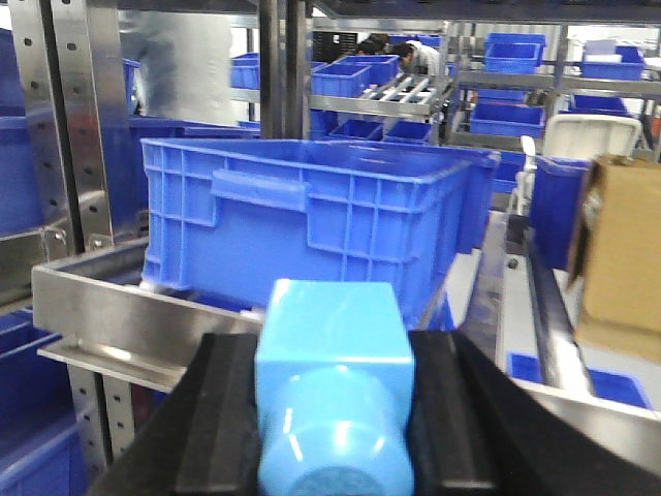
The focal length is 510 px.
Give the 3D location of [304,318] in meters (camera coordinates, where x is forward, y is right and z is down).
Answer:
(0.108, -0.005, 0.018)

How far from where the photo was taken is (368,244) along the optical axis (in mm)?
495

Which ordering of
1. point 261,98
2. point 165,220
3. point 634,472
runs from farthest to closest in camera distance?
point 261,98 → point 165,220 → point 634,472

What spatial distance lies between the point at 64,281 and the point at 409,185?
0.390 m

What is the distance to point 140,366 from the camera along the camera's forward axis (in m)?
0.552

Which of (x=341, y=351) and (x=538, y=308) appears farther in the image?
(x=538, y=308)

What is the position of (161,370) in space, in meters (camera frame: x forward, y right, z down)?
(0.544, -0.177, 0.144)

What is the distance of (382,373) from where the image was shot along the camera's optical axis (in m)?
0.097

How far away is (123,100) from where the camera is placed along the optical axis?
66.2 cm

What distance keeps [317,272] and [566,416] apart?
0.850 ft

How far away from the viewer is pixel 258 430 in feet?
0.299

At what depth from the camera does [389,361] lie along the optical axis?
0.320 ft

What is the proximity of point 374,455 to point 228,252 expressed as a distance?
48.8 cm

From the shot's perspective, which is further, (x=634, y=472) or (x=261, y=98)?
(x=261, y=98)

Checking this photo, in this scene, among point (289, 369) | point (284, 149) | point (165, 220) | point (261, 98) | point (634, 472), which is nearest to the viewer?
point (634, 472)

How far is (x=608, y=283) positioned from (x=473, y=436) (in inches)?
21.15

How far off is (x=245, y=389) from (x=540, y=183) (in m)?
0.967

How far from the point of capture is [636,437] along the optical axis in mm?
427

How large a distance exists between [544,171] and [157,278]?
2.323 feet

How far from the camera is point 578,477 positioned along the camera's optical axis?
0.068 meters

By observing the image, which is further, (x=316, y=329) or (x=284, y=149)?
(x=284, y=149)

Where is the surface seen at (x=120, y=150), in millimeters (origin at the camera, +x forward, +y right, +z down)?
(671, -273, -109)

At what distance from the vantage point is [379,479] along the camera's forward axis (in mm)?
84
